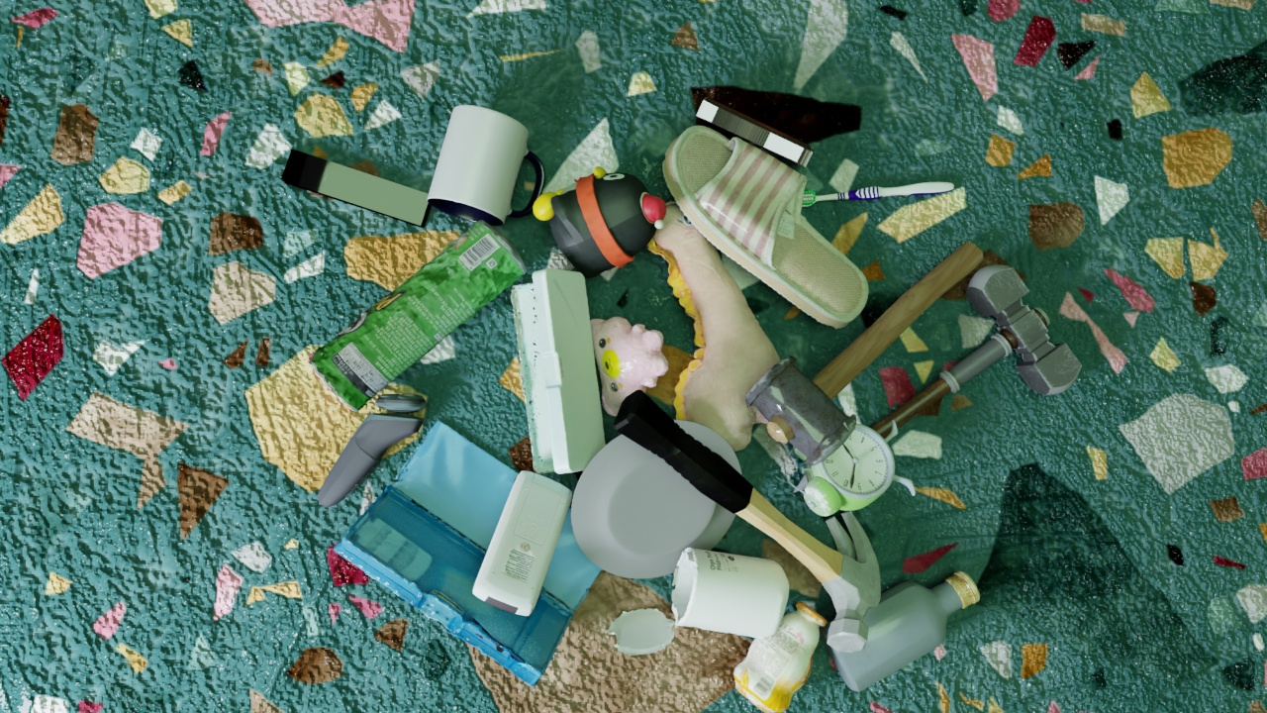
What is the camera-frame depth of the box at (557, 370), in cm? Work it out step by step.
Opposite edges: (546, 269), (572, 473)
Physical size across the line of sight ≈ 20.5 cm
Size in the image = sqrt((572 - 546)^2 + (473 - 269)^2) = 206 px
Focal length ≈ 910 px
Depth = focal length * physical size / size in the image = 910 * 20.5 / 206 = 90.6 cm
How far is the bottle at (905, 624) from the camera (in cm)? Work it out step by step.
Opposite edges: (835, 664), (976, 585)
Physical size across the line of sight ≈ 16.6 cm
Size in the image = sqrt((976 - 835)^2 + (664 - 585)^2) = 162 px
Depth = focal length * physical size / size in the image = 910 * 16.6 / 162 = 93.2 cm
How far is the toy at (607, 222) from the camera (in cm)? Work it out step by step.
Opposite edges: (573, 267), (664, 200)
Physical size across the line of sight ≈ 11.2 cm
Size in the image = sqrt((664 - 573)^2 + (267 - 200)^2) = 113 px
Depth = focal length * physical size / size in the image = 910 * 11.2 / 113 = 90.2 cm
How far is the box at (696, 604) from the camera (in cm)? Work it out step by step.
Opposite edges: (632, 611), (789, 589)
Physical size across the line of sight ≈ 15.7 cm
Size in the image = sqrt((789 - 632)^2 + (611 - 589)^2) = 159 px
Depth = focal length * physical size / size in the image = 910 * 15.7 / 159 = 89.9 cm
